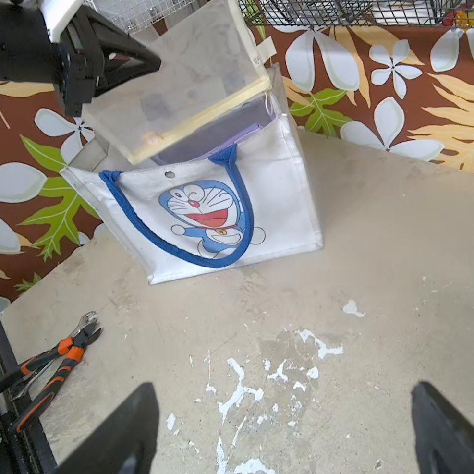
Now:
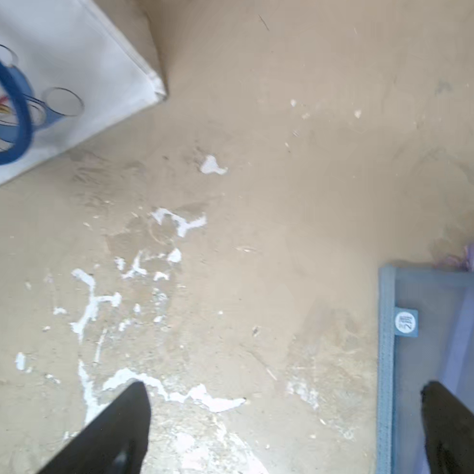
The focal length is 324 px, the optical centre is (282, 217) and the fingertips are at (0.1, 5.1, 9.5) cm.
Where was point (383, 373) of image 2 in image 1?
out of view
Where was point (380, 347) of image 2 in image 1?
out of view
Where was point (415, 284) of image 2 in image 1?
out of view
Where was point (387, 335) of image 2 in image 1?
out of view
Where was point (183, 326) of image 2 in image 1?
[313, 438]
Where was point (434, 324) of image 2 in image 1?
out of view
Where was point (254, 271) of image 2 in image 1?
[382, 407]
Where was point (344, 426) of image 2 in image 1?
out of view
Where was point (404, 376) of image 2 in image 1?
out of view
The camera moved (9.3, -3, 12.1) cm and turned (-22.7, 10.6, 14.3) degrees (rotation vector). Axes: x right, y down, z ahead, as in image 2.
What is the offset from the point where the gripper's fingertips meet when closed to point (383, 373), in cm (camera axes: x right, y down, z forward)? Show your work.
Same point in image 1: out of view, so can't triangulate
Depth by eye ≈ 25.3 cm
Right of the camera ≈ 7.9 cm
Down from the camera ≈ 11.4 cm
From the fingertips = (right, down, depth) − fingertips = (7.9, 11.4, 25.3) − (0.1, 5.1, 9.5) = (7.8, 6.3, 15.8) cm
Between the fingers? no
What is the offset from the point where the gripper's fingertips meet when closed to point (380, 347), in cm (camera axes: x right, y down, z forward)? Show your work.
Same point in image 1: out of view, so can't triangulate
Depth by eye ≈ 25.9 cm
Right of the camera ≈ 7.8 cm
Down from the camera ≈ 9.7 cm
From the fingertips = (right, down, depth) − fingertips = (7.8, 9.7, 25.9) − (0.1, 5.1, 9.5) = (7.7, 4.6, 16.4) cm
Between the fingers? no
